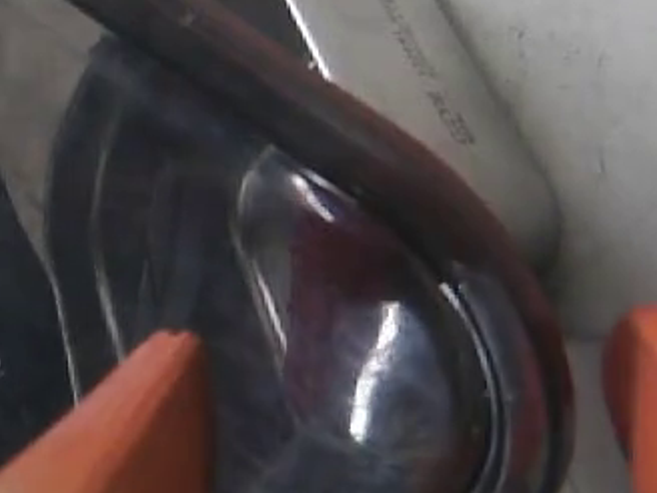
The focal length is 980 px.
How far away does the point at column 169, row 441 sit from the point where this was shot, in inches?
3.8
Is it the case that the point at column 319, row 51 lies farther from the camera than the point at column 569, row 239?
Nope
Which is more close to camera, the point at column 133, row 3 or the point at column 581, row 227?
point at column 133, row 3
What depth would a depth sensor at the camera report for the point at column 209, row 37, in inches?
4.8
